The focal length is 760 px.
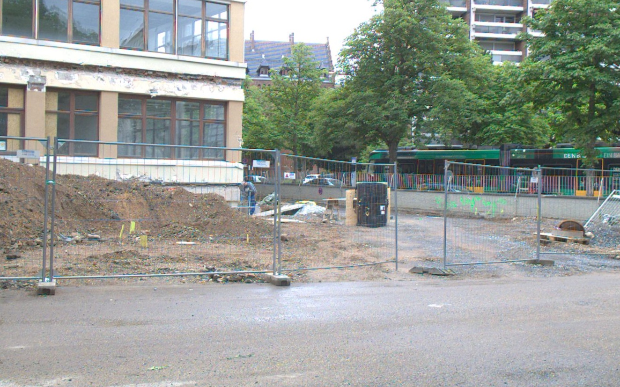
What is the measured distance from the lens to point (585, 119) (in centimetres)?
3469

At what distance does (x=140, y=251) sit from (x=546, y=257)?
333 inches

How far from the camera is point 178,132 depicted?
38.4m

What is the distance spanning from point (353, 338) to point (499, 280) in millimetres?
5807

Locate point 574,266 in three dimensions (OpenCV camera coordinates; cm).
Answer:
(544, 143, 1572)

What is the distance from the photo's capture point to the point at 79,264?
12815mm

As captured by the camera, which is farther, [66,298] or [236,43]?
[236,43]

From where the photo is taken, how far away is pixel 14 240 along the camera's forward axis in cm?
1477

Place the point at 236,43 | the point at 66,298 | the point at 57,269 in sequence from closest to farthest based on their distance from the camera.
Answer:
1. the point at 66,298
2. the point at 57,269
3. the point at 236,43

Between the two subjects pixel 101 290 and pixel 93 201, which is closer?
pixel 101 290

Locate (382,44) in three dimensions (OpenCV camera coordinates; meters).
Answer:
(4.54, -8.97, 47.74)

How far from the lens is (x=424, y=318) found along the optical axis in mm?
9007

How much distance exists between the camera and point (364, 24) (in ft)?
141

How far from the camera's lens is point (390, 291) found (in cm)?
1128

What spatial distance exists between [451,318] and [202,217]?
12.6 m

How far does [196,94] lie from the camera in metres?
32.3

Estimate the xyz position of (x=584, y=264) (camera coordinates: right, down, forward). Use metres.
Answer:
(5.76, 1.42, 16.08)

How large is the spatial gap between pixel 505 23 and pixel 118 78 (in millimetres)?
57542

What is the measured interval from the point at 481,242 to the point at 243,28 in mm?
17194

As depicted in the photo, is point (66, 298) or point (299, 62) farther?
point (299, 62)

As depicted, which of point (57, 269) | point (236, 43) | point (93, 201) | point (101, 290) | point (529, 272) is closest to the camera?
point (101, 290)

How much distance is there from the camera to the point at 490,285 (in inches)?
477

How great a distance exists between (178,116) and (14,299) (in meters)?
29.5
